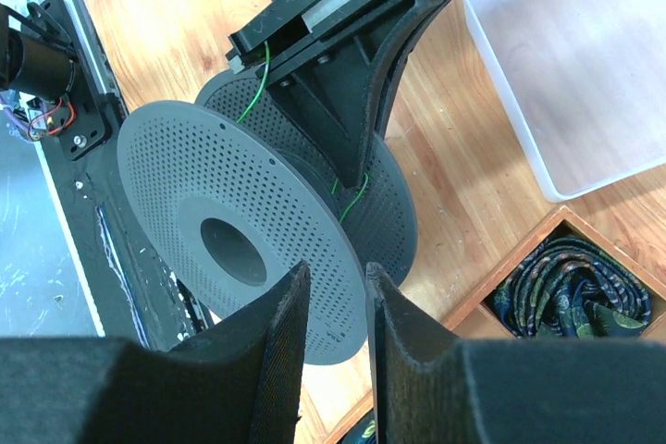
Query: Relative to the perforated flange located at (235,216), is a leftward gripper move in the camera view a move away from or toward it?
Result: toward
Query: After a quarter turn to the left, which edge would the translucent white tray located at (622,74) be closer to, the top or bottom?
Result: top
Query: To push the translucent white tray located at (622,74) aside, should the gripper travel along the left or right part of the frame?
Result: right
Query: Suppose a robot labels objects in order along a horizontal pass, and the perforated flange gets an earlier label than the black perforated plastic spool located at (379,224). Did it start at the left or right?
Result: left
